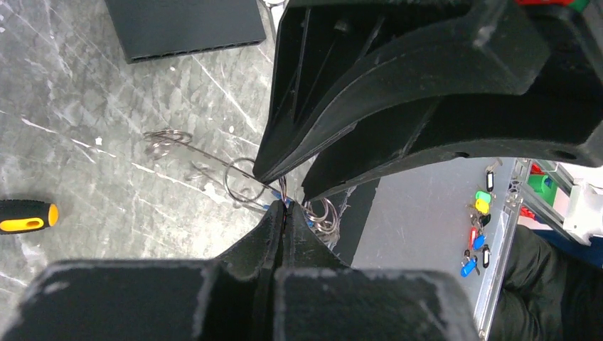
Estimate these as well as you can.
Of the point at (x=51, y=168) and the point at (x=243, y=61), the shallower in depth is the point at (x=51, y=168).
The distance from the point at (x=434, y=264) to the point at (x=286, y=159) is fifty-six centimetres.
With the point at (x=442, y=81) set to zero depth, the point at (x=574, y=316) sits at seventy-six centimetres.
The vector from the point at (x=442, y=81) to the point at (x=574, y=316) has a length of one hundred thirteen centimetres.
